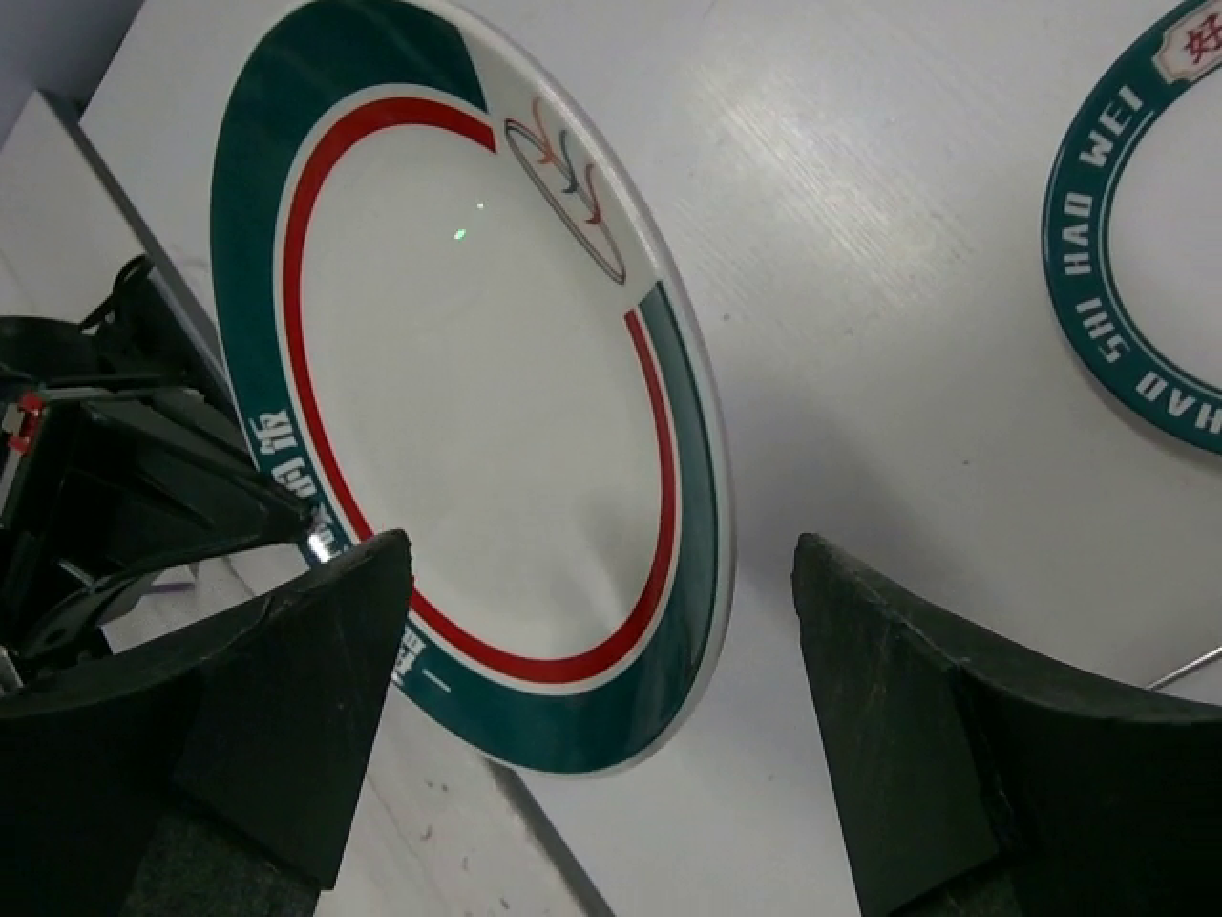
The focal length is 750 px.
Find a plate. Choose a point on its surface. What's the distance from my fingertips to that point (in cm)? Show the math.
Where the fingertips would meet: pixel (599, 548), depth ≈ 14.9 cm
Plate: pixel (1135, 201), depth ≈ 31.6 cm
Forward = object depth − fingertip depth = 31.6 − 14.9 = 16.7 cm
Right of the fingertips ≈ 22.2 cm
Down from the fingertips ≈ -12.6 cm
Distance = √(forward² + right² + down²) = √(16.7² + 22.2² + (-12.6)²) = 30.5 cm
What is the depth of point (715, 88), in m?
0.387
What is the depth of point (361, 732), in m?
0.124
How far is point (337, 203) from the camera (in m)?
0.198
